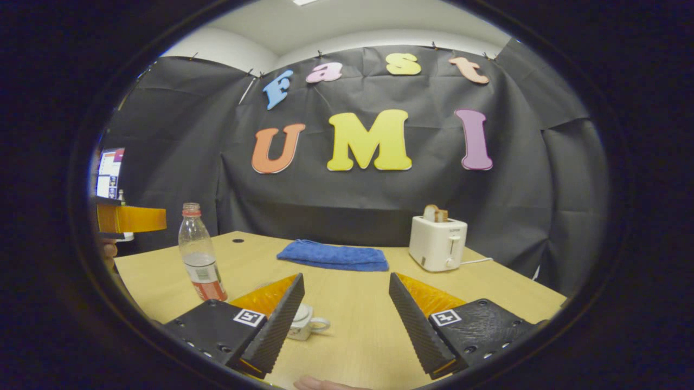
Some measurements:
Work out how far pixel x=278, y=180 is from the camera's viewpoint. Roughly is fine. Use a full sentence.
From the lens, pixel x=278, y=180 is about 774 mm away.
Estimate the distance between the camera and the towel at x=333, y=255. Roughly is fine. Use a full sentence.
The z-distance from the camera to the towel at x=333, y=255 is 529 mm.
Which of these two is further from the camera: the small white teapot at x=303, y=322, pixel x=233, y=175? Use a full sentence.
From the camera's viewpoint, the farther of the small white teapot at x=303, y=322 and pixel x=233, y=175 is pixel x=233, y=175.
